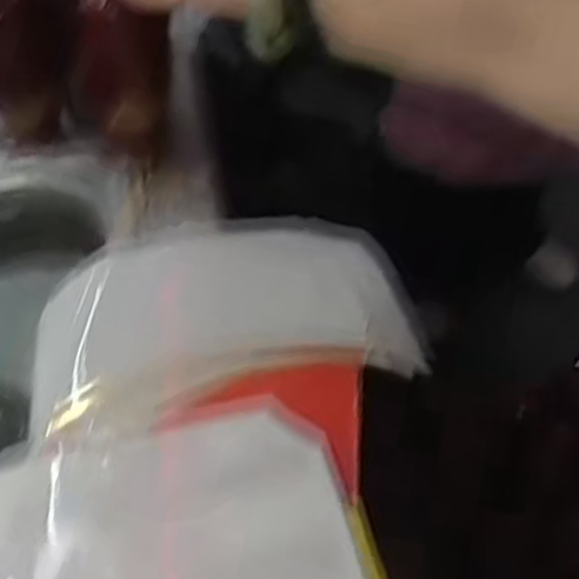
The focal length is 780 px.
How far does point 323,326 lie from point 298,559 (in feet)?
0.595

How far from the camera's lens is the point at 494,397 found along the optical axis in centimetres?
104.6

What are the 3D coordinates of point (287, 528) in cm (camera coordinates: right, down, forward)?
(-0.2, 14.4, 47.4)

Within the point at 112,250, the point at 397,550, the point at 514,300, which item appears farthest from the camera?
the point at 514,300

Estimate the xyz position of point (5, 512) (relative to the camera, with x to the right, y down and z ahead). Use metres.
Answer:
(-0.184, 0.145, 0.487)

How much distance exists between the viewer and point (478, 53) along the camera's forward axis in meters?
0.412

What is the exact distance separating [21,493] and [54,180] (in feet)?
1.161

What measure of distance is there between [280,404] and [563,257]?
1.135 metres

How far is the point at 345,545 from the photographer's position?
46.3 cm

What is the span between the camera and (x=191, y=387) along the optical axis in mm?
553

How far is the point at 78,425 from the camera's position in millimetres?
530

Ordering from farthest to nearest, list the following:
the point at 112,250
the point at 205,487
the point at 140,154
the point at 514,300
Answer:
the point at 514,300, the point at 140,154, the point at 112,250, the point at 205,487

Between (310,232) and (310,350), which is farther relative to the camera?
(310,232)

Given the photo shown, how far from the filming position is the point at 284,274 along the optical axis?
0.623 metres

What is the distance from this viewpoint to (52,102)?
2.400ft

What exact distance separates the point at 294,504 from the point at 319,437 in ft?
0.170

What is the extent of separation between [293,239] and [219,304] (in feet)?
0.328

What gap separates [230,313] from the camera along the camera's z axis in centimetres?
59.5

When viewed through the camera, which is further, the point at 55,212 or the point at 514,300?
the point at 514,300

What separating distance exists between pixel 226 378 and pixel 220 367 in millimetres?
11

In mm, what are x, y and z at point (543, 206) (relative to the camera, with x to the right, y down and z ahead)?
(444, -148, 1453)

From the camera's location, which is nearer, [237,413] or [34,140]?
[237,413]

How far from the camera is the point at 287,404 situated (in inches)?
21.11
